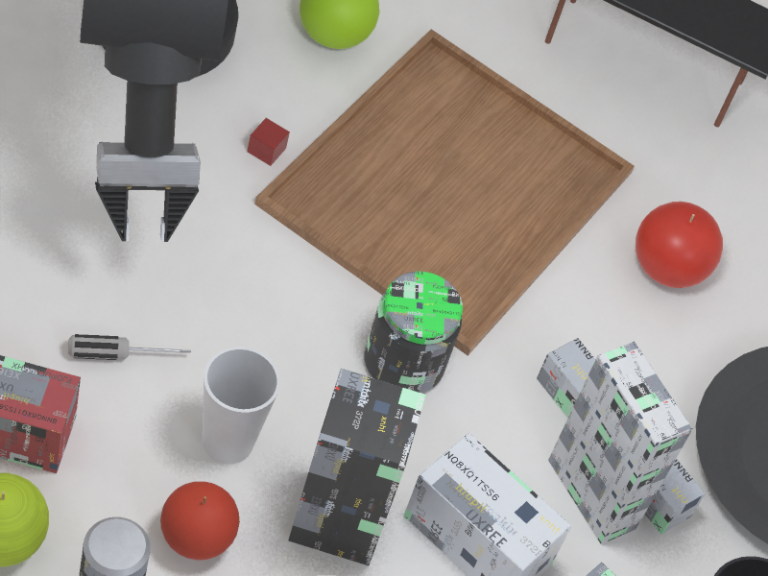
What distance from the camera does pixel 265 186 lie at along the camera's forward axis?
2.133 metres

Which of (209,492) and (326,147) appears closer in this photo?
(209,492)

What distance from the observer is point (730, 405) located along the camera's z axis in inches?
81.42

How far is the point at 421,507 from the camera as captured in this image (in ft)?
6.308

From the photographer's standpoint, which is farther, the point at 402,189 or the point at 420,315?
the point at 402,189

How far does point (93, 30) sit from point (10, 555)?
0.439 metres

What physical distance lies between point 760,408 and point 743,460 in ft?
0.205

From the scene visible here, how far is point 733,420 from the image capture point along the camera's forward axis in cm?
206.5

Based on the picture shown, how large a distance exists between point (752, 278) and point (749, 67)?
21.0cm

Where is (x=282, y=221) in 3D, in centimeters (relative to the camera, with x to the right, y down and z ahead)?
(-9.7, -6.4, 210.8)

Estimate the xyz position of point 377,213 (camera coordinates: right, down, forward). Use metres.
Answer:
(-0.006, -0.072, 2.135)

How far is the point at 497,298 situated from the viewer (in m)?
2.103

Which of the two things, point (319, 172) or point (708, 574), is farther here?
point (319, 172)

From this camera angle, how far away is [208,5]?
1.812 metres

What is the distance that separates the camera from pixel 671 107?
2.282m

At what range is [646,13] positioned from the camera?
2.203 meters

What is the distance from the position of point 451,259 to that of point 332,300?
12.9cm

